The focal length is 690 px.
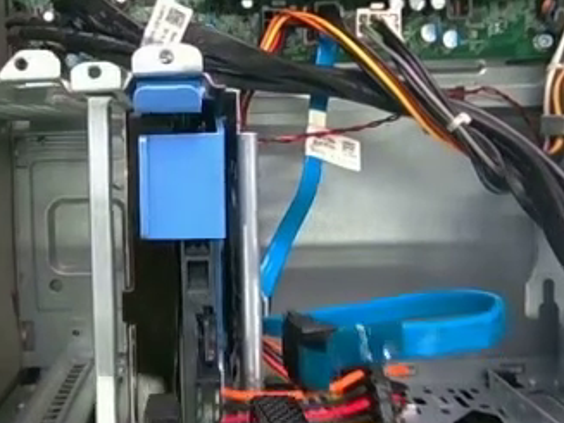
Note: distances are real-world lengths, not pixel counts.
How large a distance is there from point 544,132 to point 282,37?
124mm

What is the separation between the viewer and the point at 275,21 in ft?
0.90

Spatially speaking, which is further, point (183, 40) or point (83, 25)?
point (83, 25)

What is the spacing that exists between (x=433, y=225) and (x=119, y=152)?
0.20 m

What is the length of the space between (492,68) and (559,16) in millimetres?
35

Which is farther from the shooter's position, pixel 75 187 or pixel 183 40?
pixel 75 187

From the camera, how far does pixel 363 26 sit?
0.936 feet

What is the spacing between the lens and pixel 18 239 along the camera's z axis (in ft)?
1.03

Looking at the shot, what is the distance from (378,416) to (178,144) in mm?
90

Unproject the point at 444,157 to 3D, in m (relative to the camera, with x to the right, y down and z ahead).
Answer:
(0.076, -0.026, 0.340)

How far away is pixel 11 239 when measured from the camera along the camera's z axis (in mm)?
306

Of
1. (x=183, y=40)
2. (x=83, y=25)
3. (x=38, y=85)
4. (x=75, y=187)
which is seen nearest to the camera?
(x=38, y=85)

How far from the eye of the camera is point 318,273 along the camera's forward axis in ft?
1.11

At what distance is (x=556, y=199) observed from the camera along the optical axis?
237 mm

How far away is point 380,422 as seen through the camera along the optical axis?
7.52 inches

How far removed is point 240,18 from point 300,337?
164 mm

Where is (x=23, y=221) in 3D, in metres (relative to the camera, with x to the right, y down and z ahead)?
(-0.123, 0.005, 0.313)

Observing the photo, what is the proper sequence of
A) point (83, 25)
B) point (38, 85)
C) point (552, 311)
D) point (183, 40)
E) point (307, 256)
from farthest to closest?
point (307, 256) > point (552, 311) > point (83, 25) > point (183, 40) > point (38, 85)

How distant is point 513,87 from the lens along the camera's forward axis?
0.33 metres

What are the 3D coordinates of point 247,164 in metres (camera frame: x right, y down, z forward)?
(-0.009, -0.012, 0.181)

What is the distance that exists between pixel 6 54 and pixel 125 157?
140mm

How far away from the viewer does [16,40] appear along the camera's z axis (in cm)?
27.3

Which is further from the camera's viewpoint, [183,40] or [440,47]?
[440,47]
